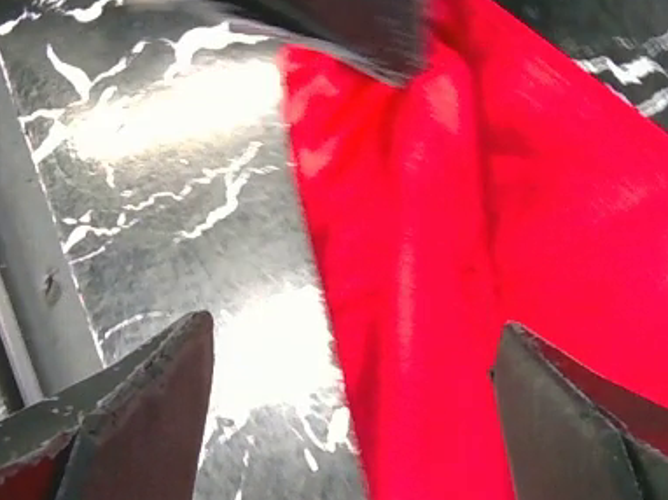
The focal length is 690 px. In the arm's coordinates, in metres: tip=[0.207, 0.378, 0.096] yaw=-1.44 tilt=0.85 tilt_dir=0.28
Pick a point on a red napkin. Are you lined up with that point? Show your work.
Red napkin: pixel (488, 194)
Where the gripper would land, going straight down: (384, 299)
Gap right in the picture ≈ 0.033 m
Gap up in the picture ≈ 0.033 m
Picture right, in the arm's axes = (cos(yaw), sin(yaw)) = (cos(-1.44), sin(-1.44)) = (0.130, -0.991)
Picture up, in the arm's axes = (-sin(yaw), cos(yaw)) = (0.991, 0.130)
Move = gap right · picture right + gap up · picture up = 0.033 · (0.130, -0.991) + 0.033 · (0.991, 0.130) = (0.037, -0.028) m
Goal = tip + move = (0.207, 0.378) + (0.037, -0.028) = (0.244, 0.350) m
Length of the move = √(0.037² + (-0.028)²) = 0.046 m
Lined up (within 0.02 m)? 0.046 ≥ 0.02, so no
